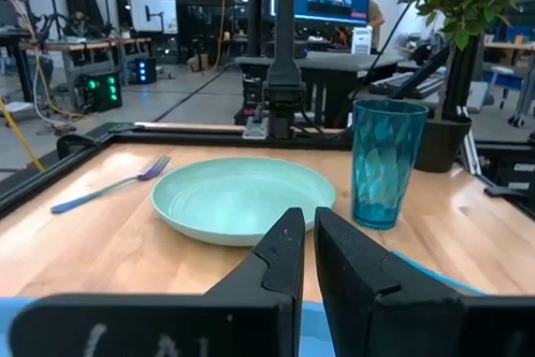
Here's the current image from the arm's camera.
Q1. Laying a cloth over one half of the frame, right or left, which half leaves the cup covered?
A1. Right.

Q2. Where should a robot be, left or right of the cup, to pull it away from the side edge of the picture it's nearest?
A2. Left.

